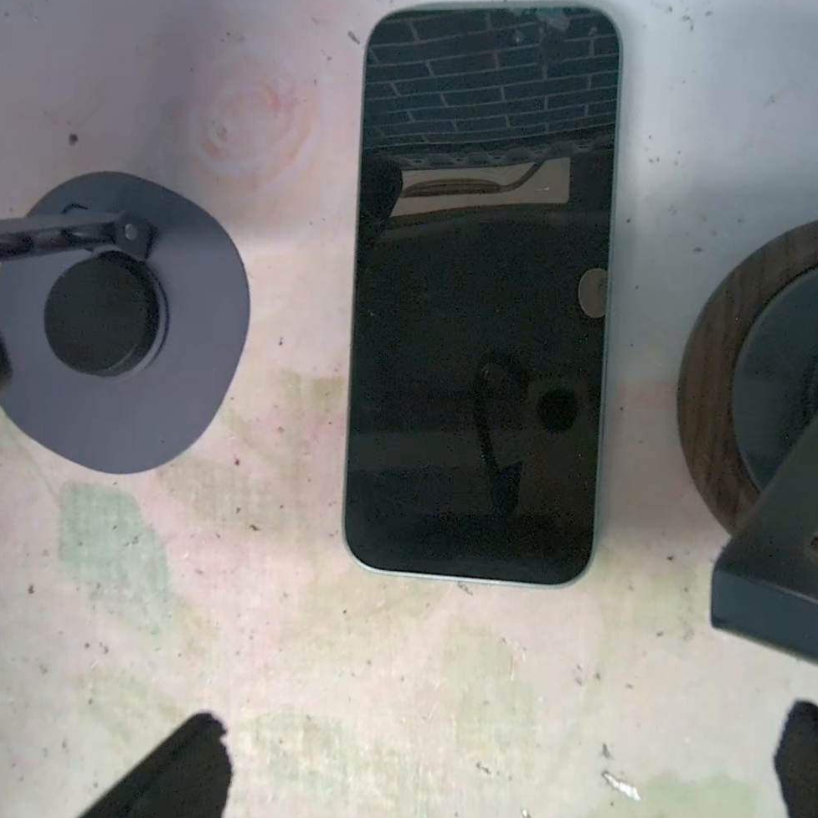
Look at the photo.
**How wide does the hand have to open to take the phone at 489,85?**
I'd put it at 7.0 centimeters.

